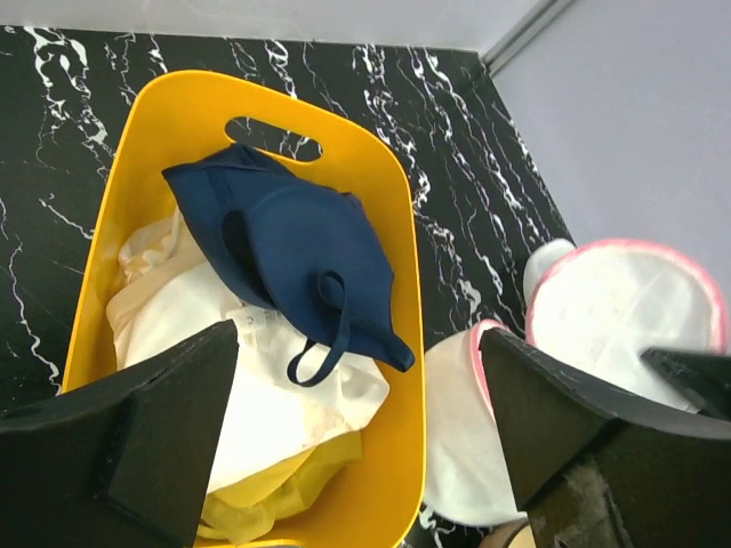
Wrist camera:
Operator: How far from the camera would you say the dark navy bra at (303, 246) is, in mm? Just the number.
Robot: 281
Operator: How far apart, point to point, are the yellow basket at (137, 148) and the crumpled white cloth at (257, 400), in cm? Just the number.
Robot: 18.3
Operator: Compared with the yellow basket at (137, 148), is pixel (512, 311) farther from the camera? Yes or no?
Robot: Yes
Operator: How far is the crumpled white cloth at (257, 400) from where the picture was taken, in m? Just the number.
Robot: 0.291
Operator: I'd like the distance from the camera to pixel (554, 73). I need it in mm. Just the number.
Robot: 696
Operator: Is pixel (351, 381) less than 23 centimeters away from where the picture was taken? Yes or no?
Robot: No
